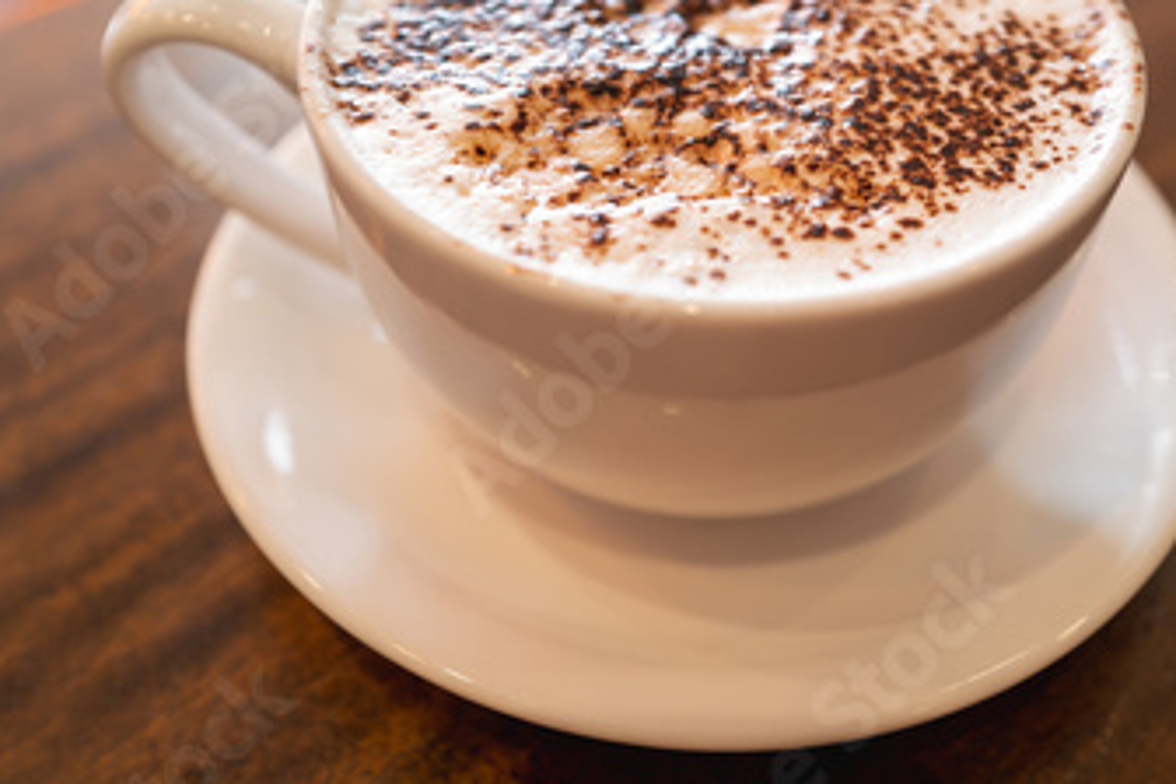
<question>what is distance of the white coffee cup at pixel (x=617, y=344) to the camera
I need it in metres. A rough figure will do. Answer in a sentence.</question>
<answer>In this image, the depth of the white coffee cup at pixel (x=617, y=344) is roughly 0.23 m.</answer>
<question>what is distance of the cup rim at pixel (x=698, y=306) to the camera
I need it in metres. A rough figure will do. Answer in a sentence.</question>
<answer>In this image, the depth of the cup rim at pixel (x=698, y=306) is roughly 0.22 m.</answer>
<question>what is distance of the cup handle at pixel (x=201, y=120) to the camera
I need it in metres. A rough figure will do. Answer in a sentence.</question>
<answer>In this image, the depth of the cup handle at pixel (x=201, y=120) is roughly 0.28 m.</answer>
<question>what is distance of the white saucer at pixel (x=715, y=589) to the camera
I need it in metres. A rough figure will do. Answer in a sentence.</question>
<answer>In this image, the depth of the white saucer at pixel (x=715, y=589) is roughly 0.26 m.</answer>
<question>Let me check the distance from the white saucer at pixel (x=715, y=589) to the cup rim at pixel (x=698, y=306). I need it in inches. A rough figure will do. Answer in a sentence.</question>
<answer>distance from the white saucer at pixel (x=715, y=589) to the cup rim at pixel (x=698, y=306) is roughly 2 in</answer>
